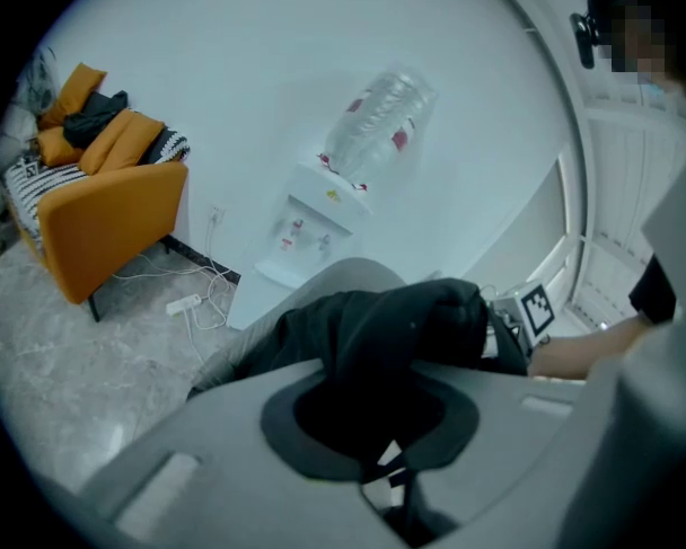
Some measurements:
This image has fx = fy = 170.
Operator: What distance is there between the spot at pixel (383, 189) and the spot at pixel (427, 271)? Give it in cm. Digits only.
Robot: 62.9
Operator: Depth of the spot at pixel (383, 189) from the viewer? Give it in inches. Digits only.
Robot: 29.5
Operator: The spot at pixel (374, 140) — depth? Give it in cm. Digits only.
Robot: 44.7
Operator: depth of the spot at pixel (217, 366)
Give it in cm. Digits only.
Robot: 17.2
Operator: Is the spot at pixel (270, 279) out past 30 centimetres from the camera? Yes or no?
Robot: yes
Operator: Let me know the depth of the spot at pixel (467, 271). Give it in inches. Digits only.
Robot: 44.2
